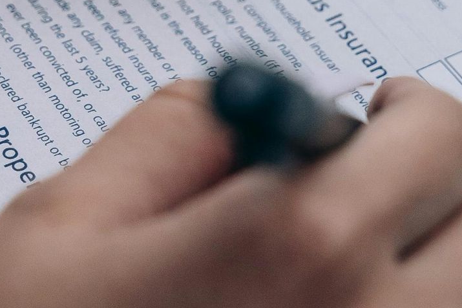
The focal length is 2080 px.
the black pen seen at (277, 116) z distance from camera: 35 cm
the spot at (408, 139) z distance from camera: 39 cm
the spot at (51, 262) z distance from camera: 38 cm
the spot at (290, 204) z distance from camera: 38 cm
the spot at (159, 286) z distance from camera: 38 cm
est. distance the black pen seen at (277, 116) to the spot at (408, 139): 5 cm
